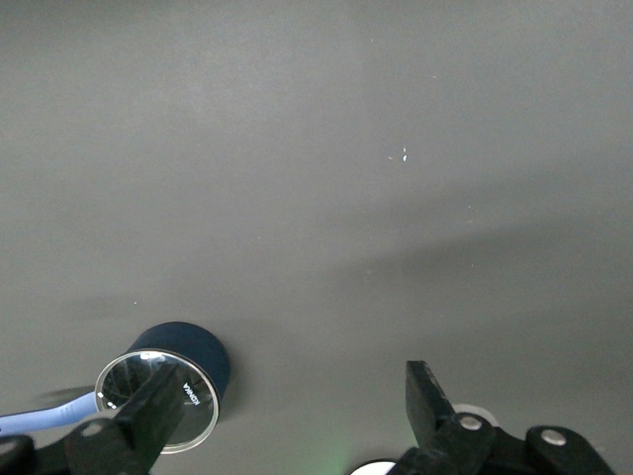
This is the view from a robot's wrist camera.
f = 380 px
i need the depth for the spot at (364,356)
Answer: 591 mm.
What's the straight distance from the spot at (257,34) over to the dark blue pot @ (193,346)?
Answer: 421 mm.
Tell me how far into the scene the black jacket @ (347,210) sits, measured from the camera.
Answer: No black jacket visible.
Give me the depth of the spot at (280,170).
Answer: 508 mm.
